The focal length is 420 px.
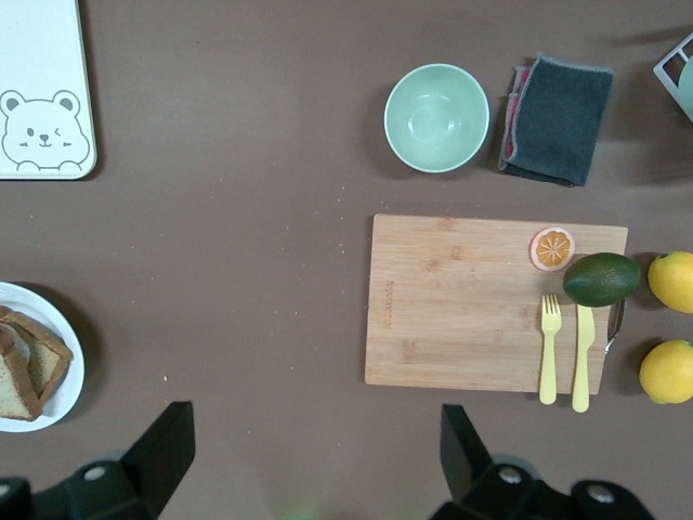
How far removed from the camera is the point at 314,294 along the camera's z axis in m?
0.578

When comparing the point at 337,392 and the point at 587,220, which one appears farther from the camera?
the point at 337,392

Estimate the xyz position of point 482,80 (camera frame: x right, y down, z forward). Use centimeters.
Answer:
(16.6, -22.5, 51.8)

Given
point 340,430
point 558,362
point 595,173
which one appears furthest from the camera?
point 340,430

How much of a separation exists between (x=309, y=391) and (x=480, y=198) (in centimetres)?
36.0

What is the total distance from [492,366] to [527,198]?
232 millimetres

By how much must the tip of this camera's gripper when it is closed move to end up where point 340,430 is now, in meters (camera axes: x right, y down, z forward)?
(-0.002, 0.190, 0.455)

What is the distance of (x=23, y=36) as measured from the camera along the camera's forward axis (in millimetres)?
522

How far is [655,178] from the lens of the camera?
53.5cm

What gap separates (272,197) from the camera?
0.554 metres

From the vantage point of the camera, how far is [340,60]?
1.700ft

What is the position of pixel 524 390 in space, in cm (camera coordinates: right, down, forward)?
(24.6, 18.0, 58.3)

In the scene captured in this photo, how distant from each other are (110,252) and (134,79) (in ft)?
0.761

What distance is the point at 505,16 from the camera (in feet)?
1.652

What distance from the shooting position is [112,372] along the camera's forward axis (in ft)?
2.011

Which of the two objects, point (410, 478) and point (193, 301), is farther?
point (410, 478)

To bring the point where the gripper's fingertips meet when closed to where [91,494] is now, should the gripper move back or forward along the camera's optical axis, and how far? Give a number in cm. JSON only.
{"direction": "back", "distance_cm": 6.6}

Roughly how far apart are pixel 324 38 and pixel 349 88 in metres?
0.066

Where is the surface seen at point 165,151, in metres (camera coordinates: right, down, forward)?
(-0.241, -0.145, 0.546)

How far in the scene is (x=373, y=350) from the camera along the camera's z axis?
1.897ft

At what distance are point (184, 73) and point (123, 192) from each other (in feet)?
0.578

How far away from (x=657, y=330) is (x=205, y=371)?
2.101 feet

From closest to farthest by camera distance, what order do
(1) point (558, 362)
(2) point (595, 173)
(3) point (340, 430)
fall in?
1. (2) point (595, 173)
2. (1) point (558, 362)
3. (3) point (340, 430)

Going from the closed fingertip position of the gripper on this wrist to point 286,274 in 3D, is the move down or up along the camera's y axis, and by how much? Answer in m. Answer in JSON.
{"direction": "up", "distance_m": 0.042}

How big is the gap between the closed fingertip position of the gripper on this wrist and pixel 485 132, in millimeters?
408

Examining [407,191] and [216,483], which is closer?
[407,191]

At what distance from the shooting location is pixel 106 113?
21.22 inches
